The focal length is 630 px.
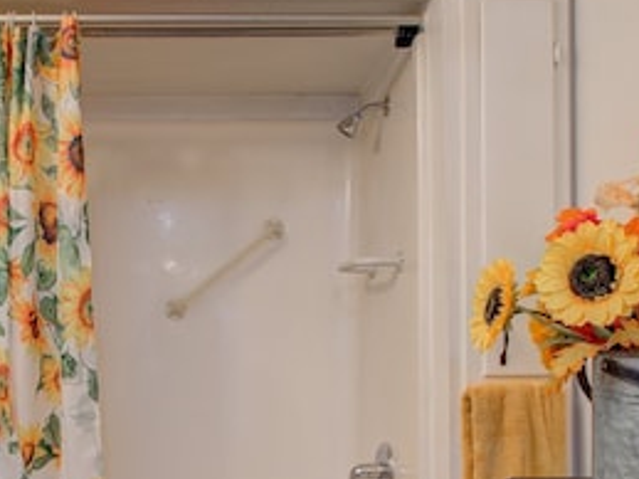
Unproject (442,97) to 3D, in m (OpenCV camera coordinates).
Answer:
(0.27, -0.33, 1.70)

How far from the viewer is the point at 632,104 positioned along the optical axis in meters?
1.56

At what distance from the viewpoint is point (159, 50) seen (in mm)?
1938

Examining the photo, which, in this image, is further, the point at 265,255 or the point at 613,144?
the point at 265,255

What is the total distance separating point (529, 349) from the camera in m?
1.61

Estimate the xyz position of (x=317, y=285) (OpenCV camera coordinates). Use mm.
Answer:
(-34, 193, 2528)

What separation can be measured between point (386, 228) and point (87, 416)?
3.70 ft

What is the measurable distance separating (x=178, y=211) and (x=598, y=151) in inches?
56.0

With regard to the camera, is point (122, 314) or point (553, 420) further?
point (122, 314)

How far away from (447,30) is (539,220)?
0.51 m

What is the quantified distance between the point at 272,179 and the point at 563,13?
3.67 feet

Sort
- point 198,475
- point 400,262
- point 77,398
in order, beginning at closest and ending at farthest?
point 77,398 < point 400,262 < point 198,475

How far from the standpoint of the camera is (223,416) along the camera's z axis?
2.38 metres

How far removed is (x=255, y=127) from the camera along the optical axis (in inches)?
99.2

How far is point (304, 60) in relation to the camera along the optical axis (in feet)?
6.96

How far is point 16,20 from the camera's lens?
1.57 metres

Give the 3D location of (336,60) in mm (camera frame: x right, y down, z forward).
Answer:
(22, -545, 2137)

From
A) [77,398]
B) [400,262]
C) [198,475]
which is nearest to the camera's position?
[77,398]

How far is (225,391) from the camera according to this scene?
2403 millimetres

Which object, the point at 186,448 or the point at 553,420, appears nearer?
the point at 553,420

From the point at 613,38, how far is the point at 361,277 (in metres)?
1.10

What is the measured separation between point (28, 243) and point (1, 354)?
0.29 m

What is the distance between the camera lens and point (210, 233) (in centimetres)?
247
